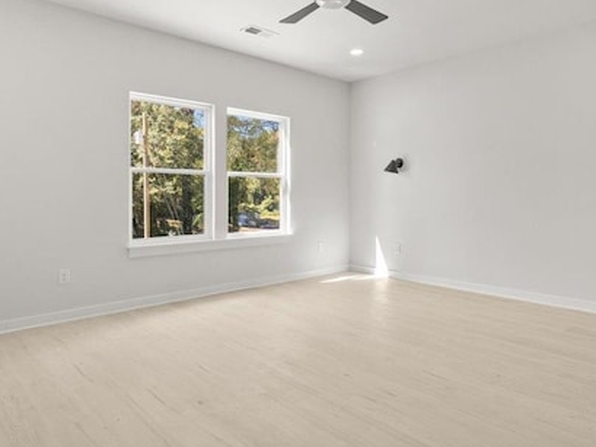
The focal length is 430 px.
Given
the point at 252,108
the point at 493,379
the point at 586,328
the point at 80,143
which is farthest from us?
the point at 252,108

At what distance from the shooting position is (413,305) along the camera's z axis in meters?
4.44

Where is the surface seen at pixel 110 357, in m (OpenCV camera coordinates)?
(-1.29, 0.93, 3.31)

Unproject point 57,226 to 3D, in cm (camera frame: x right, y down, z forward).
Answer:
(-212, 1, 419)

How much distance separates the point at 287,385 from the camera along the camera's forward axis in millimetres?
2711

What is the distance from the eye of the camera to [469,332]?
3.53 metres

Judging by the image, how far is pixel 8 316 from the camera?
4.01 m

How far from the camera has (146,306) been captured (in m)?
4.71

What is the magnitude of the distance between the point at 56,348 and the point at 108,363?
618 millimetres

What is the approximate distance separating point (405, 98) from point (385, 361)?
12.5ft

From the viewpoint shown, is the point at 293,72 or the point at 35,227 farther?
the point at 293,72

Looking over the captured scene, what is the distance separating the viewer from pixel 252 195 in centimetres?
562

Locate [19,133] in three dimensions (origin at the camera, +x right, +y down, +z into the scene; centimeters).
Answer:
(-233, -78, 396)

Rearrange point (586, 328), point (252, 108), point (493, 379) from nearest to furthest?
point (493, 379), point (586, 328), point (252, 108)

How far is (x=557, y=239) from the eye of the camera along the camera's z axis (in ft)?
13.7

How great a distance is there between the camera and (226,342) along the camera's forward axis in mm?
3524

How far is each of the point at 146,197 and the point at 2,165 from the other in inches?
49.2

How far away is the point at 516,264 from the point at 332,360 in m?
2.65

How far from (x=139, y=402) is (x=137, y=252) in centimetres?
229

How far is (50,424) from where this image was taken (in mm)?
2406

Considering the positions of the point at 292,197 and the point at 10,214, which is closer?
the point at 10,214

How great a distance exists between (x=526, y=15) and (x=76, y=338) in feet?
15.8

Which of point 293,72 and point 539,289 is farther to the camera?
point 293,72
